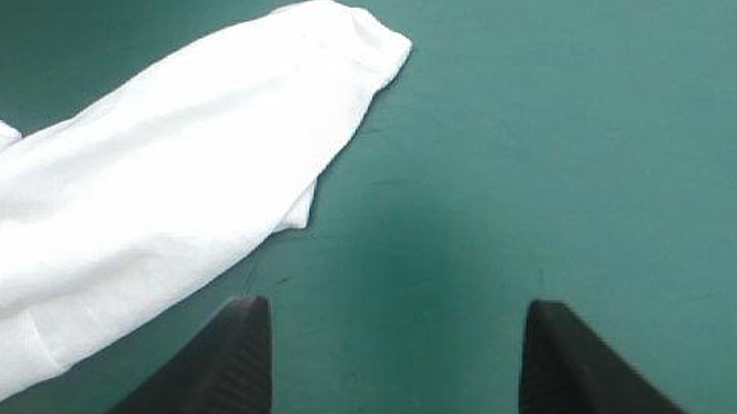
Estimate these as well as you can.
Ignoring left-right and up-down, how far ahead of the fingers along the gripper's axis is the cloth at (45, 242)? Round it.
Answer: 16 centimetres forward.
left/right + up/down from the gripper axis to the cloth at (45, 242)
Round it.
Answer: Shift 14 centimetres to the left and 6 centimetres down.
